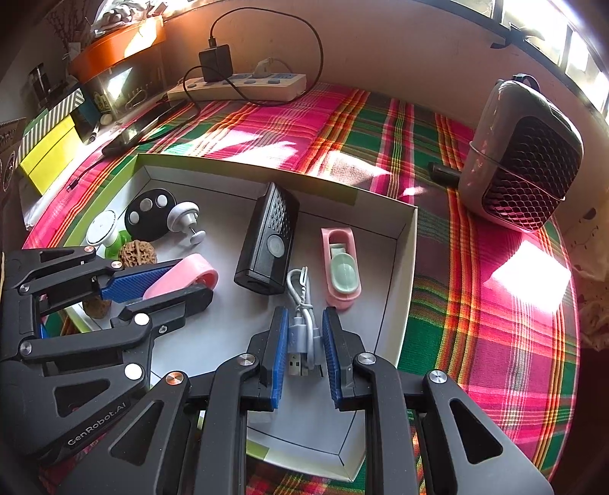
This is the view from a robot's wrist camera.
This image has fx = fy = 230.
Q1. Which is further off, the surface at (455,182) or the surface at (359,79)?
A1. The surface at (359,79).

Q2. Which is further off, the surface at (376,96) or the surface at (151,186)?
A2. The surface at (376,96).

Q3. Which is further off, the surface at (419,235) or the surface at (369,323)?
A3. The surface at (419,235).

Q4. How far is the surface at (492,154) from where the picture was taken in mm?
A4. 120mm.

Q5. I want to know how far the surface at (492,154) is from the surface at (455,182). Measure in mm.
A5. 71mm.

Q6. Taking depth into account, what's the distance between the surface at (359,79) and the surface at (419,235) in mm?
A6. 324mm.

